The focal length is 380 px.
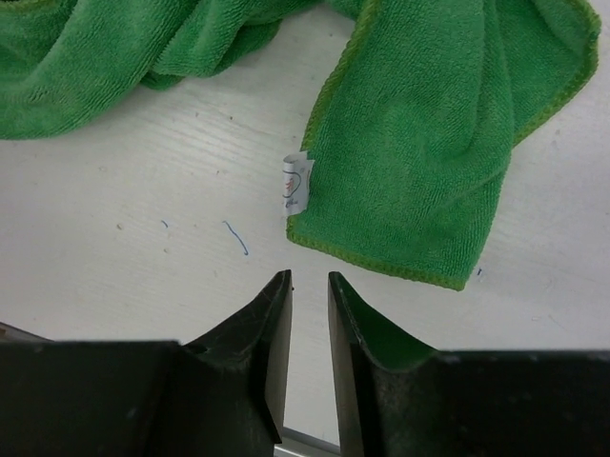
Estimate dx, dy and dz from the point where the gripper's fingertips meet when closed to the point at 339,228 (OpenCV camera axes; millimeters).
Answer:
(15, -21, 38)

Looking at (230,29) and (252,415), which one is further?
(230,29)

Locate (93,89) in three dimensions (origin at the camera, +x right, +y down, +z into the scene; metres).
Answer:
(-0.093, -0.062, 0.158)

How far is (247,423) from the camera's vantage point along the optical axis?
68 millimetres

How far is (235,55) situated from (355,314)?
0.408 ft

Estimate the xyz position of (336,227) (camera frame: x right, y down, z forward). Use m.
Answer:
(0.012, -0.004, 0.187)

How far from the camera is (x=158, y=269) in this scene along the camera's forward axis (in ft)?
0.768

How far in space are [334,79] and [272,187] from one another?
0.241ft

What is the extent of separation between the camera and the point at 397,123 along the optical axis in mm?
157

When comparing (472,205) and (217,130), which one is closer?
(472,205)

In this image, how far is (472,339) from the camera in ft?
0.706

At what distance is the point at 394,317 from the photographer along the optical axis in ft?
0.717

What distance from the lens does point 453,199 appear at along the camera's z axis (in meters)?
0.166

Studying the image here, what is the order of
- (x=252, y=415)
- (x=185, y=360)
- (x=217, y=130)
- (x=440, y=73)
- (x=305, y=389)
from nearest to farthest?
1. (x=185, y=360)
2. (x=252, y=415)
3. (x=440, y=73)
4. (x=217, y=130)
5. (x=305, y=389)

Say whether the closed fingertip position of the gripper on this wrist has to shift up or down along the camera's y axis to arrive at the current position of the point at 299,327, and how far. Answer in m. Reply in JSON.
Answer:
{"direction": "down", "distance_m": 0.039}

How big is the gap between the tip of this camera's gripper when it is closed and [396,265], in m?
0.056

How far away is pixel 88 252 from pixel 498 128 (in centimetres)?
24.3

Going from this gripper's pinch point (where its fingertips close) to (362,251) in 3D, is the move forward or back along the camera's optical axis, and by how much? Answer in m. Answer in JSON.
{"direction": "forward", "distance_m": 0.039}

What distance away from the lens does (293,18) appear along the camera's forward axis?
168mm

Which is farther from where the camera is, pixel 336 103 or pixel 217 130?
pixel 217 130

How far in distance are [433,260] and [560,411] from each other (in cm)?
15.6

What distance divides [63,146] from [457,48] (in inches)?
8.30

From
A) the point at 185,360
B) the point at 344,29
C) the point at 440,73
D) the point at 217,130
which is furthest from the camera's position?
the point at 217,130

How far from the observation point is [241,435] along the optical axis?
6.7 cm

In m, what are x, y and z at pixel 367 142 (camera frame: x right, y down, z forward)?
(0.024, -0.041, 0.165)

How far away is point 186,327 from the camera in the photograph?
9.78 inches

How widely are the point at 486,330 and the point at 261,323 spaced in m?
0.167
